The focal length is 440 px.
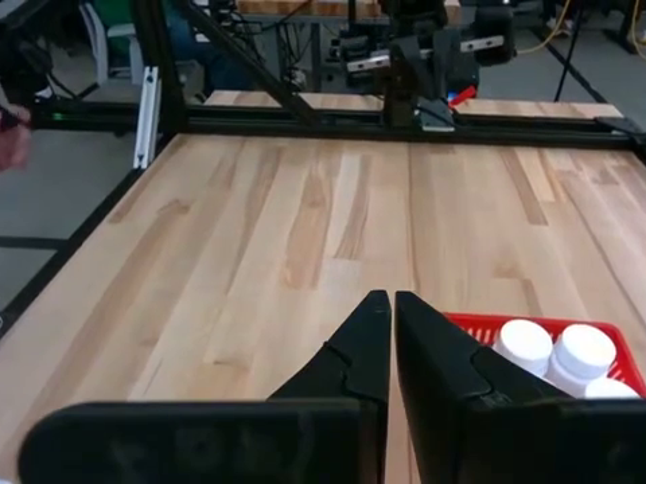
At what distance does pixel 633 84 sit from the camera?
2.963m

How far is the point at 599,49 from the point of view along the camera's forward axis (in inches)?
138.22

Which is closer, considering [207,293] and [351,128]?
[207,293]

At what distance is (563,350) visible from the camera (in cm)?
29.1

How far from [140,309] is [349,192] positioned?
28.3 centimetres

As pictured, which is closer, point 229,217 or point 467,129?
point 229,217

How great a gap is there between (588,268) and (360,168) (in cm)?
31.8

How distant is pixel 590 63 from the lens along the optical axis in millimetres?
3286

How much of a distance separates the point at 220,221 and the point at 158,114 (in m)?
0.270

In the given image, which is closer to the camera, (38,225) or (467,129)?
(467,129)

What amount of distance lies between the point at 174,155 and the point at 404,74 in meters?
0.372

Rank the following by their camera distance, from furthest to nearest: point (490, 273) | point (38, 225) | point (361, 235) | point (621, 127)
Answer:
point (38, 225)
point (621, 127)
point (361, 235)
point (490, 273)

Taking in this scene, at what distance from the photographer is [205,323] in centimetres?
41.6

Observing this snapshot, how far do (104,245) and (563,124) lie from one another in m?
0.686

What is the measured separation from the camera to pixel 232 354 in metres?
0.388

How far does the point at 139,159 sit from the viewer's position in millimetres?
649

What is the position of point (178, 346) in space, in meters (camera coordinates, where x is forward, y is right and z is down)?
(0.398, -0.127, 0.092)

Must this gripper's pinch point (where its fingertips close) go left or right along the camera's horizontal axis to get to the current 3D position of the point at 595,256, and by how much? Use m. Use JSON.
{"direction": "right", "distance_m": 0.282}

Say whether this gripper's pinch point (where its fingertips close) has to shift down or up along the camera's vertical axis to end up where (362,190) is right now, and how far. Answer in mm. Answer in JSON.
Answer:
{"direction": "up", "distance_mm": 86}

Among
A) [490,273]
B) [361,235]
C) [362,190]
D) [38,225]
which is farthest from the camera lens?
[38,225]

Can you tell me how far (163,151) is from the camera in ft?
2.224

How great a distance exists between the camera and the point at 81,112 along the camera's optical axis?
0.760 metres

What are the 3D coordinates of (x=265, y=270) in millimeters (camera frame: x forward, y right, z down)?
(468, -59, 30)

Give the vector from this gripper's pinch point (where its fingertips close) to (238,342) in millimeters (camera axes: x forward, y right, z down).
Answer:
(290, -94, 72)

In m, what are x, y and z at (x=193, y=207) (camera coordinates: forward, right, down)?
(0.560, -0.160, -0.043)

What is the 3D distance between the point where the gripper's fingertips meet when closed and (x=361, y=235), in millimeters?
398

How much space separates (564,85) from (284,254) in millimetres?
3096
